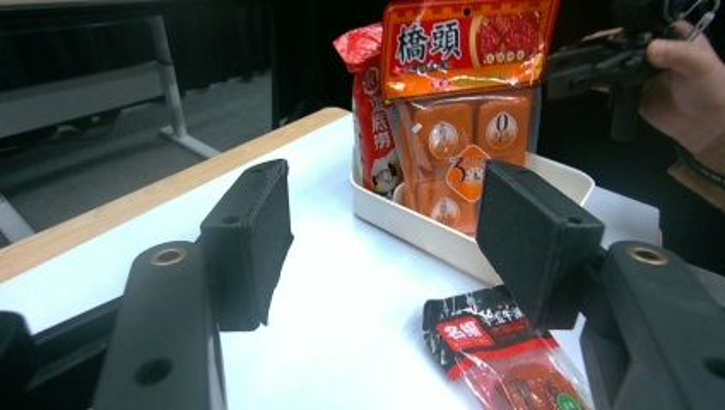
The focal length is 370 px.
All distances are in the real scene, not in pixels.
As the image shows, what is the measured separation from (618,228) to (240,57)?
8.444 ft

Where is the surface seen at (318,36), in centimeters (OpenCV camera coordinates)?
(-16.5, -66.3, 145.9)

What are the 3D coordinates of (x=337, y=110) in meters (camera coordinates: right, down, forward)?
(-0.047, -0.193, 0.758)

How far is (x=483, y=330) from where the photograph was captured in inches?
12.51

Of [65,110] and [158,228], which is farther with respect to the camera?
[65,110]

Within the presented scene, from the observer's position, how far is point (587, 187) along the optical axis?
1.254 feet

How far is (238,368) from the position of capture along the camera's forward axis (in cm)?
28.4

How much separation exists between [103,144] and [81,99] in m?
0.387

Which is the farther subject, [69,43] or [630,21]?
[69,43]

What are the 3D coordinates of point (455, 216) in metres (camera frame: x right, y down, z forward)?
(0.102, 0.013, 0.397)

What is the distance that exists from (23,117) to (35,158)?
15.88 inches

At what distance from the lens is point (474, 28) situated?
1.146 ft

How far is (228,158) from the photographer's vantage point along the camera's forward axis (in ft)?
1.835

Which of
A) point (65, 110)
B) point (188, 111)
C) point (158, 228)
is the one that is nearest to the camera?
point (158, 228)

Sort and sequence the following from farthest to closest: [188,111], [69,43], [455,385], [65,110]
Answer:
[188,111]
[69,43]
[65,110]
[455,385]

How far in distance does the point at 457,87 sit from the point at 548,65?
0.118 metres

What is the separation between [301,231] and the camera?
42.0 cm

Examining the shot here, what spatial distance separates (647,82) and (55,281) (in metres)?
0.603

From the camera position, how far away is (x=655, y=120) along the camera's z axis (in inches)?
15.14

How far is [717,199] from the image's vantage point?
38.6 centimetres

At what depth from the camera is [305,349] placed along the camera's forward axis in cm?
30.2
